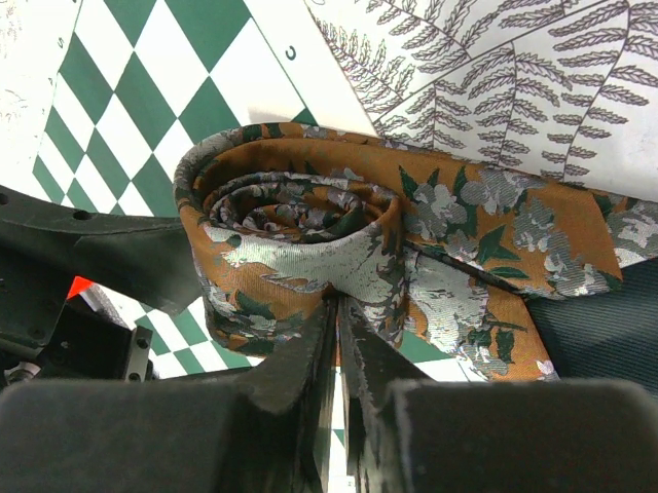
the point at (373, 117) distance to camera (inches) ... 5.8
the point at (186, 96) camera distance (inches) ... 8.0
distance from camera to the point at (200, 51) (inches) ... 7.2
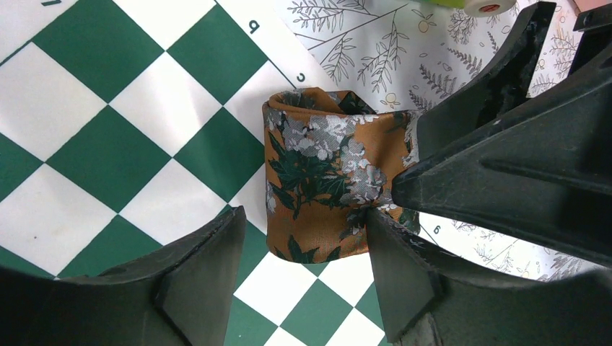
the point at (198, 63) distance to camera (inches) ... 6.2
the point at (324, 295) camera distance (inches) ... 7.8
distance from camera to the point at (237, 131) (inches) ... 6.6
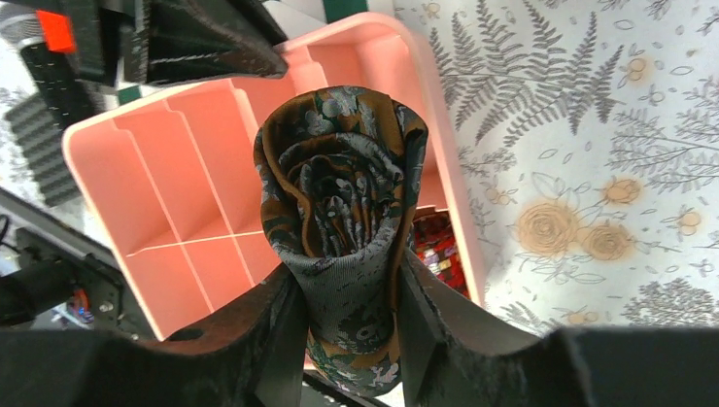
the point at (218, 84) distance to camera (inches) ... 12.6
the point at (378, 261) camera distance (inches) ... 4.5
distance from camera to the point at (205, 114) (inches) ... 12.7
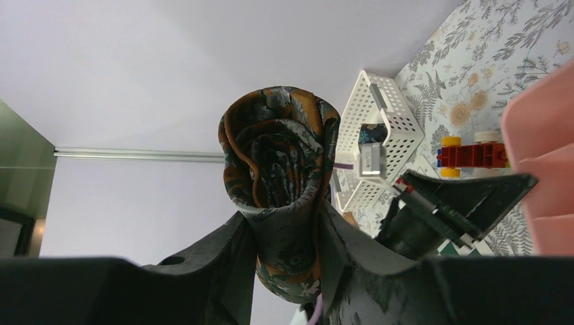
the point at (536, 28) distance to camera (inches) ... 14.5
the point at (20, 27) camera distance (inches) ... 21.1
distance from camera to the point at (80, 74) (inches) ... 25.7
